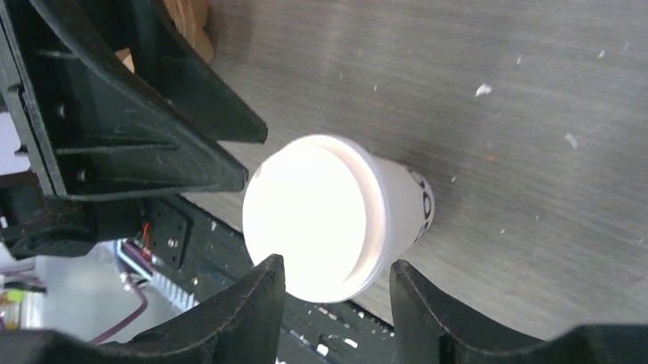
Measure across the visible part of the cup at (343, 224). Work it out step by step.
Actual size ≈ 8.3 cm
Edge pixels: (275, 154), (384, 267)
Size in pixels = √((384 − 275)² + (267 − 154)²) = 157 px
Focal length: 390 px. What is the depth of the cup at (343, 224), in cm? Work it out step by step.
Distance from the camera = focal length × actual size / size in pixels = 390 × 8.3 / 157 = 20.6 cm
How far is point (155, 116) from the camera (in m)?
0.17
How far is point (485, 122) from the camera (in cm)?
26.2
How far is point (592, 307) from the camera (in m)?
0.24
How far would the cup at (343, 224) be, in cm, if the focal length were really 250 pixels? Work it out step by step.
Distance from the camera = focal length × actual size / size in pixels = 250 × 8.3 / 157 = 13.2 cm
